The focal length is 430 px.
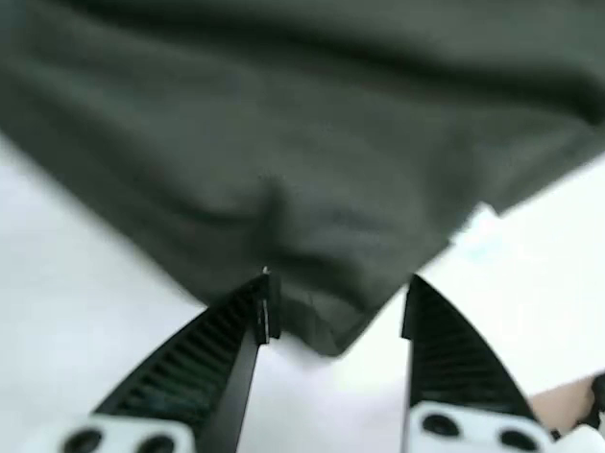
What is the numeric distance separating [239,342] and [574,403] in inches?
7.42

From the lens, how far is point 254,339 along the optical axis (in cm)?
11.6

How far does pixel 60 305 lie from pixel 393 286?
134 mm

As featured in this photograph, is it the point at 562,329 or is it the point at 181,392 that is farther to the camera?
the point at 562,329

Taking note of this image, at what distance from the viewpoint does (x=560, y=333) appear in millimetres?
189

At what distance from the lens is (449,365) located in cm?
9.0

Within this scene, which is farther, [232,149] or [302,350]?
[302,350]

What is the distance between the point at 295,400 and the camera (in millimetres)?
203

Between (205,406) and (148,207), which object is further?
(148,207)

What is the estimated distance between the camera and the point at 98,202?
159mm

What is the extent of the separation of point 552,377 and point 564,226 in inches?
3.06

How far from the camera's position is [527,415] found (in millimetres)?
75

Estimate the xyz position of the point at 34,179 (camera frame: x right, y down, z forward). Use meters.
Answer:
(-0.095, -0.017, 0.154)

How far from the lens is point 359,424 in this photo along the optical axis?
20.9cm

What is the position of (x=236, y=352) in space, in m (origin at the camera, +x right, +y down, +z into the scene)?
(-0.015, 0.028, 0.097)

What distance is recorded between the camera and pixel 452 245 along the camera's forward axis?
0.554ft

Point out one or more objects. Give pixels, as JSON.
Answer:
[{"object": "shirt", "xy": [330, 236]}]

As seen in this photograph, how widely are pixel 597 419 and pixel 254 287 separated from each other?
19.4 centimetres
